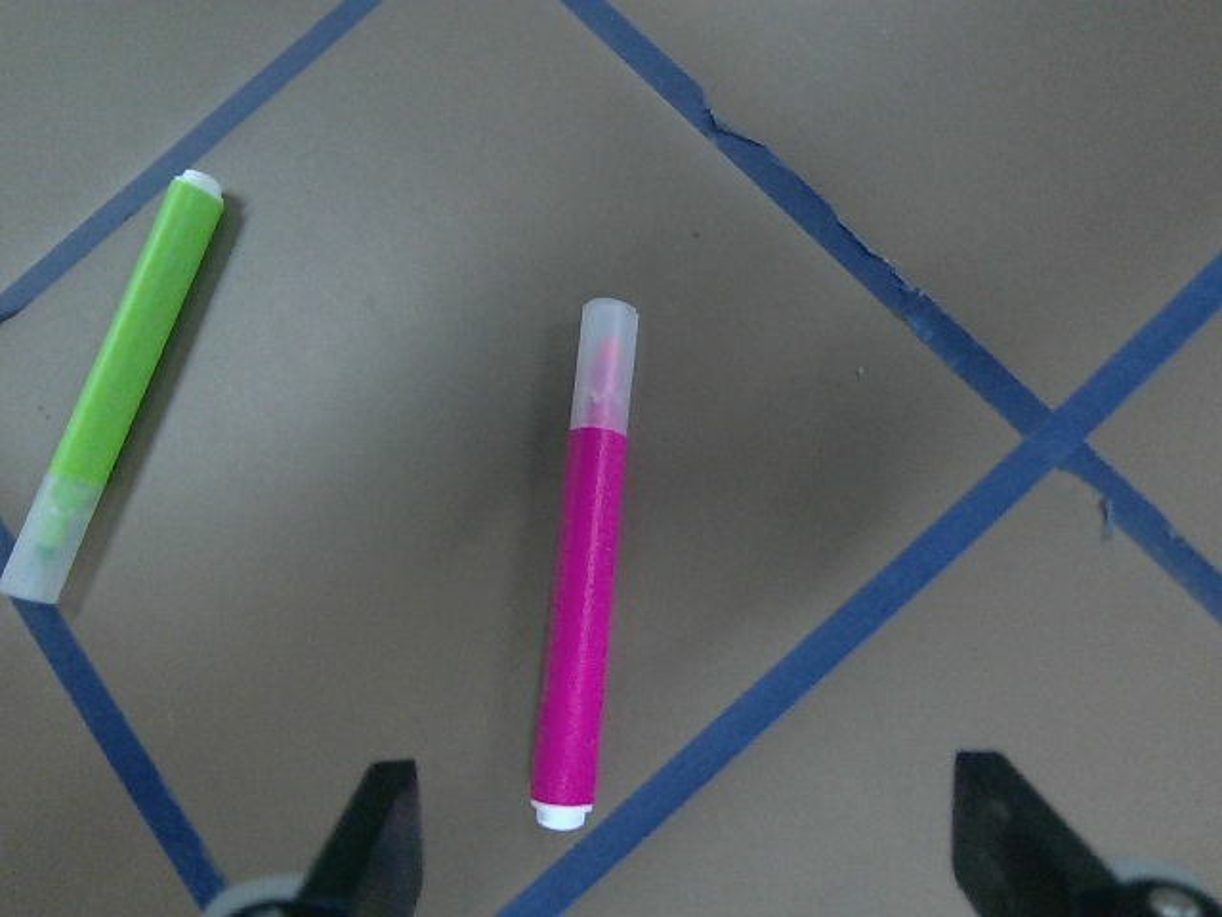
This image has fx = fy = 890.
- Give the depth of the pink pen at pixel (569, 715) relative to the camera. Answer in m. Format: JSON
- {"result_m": 0.215}
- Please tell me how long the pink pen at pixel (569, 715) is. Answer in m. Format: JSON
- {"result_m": 0.133}
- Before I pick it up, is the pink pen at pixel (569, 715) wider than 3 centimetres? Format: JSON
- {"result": false}
